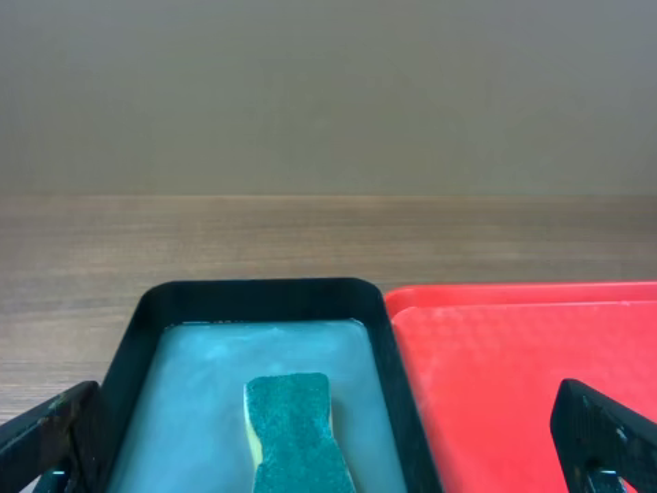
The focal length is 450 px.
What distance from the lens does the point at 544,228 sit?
55.8 cm

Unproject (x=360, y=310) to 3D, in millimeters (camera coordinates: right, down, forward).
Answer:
(27, 54, 374)

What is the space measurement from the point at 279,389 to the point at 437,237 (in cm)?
31.2

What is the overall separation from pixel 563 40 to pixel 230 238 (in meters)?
0.48

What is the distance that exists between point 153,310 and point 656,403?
379 millimetres

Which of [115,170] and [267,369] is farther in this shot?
[115,170]

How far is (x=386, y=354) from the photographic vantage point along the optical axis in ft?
1.05

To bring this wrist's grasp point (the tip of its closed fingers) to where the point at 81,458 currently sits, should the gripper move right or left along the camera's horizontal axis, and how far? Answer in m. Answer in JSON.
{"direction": "left", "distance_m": 0.048}

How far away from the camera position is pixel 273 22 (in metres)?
0.52

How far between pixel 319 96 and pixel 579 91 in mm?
345

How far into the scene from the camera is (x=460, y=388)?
1.056 ft

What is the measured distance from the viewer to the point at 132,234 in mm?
515

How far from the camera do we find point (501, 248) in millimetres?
509

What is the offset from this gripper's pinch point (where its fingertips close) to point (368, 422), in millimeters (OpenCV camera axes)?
(27, 83, 198)

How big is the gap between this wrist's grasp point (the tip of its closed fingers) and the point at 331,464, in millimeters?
164

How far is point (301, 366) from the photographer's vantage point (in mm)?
336

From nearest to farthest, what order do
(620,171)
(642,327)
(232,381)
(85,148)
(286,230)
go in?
1. (232,381)
2. (642,327)
3. (286,230)
4. (85,148)
5. (620,171)

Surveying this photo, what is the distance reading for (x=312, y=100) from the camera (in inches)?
22.45

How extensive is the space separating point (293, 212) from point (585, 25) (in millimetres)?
431

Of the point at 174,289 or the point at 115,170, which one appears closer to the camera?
the point at 174,289

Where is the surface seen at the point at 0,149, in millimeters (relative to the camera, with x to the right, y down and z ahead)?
(-428, -126, 578)

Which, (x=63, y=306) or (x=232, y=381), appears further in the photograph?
(x=63, y=306)

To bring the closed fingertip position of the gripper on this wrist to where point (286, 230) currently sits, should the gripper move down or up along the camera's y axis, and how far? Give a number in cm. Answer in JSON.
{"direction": "up", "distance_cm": 5.3}

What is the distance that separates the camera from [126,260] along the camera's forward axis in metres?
0.46

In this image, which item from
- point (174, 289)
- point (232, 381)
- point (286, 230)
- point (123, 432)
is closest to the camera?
point (123, 432)

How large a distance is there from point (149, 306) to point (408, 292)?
0.22m

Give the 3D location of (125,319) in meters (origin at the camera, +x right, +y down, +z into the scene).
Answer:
(-0.175, 0.063, 0.382)
